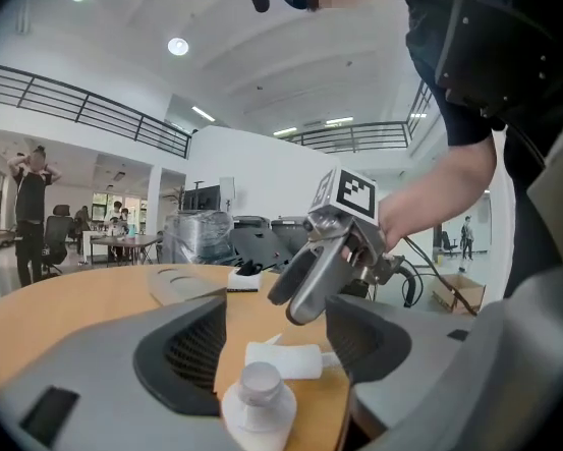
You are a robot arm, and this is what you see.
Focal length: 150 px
The spot at (389, 133) is farther from the camera than the spot at (270, 238) by 2.3 meters.
Looking through the camera, the spot at (287, 190) is about 2.8 meters away.
The distance from the camera to the spot at (165, 243) is 1.4 meters.
The camera's distance to the spot at (305, 100) comes out to 5.2 meters.
Relative to the camera, the spot at (367, 98) sits at a depth of 4.5 meters.
